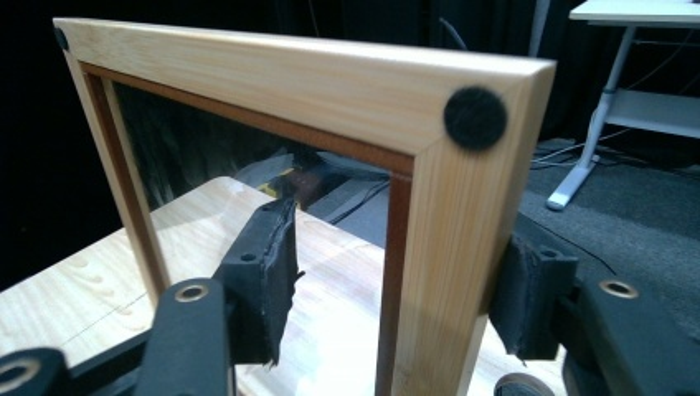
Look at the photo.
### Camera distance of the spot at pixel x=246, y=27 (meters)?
around 1.260 meters

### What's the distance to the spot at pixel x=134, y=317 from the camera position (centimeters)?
around 39.4 centimeters

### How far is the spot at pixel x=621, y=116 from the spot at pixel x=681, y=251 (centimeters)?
around 57.4 centimeters

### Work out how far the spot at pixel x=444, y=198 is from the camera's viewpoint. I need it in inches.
around 2.6 inches

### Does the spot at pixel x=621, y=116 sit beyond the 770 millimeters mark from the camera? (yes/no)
yes

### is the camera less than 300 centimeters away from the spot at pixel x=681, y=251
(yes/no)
yes

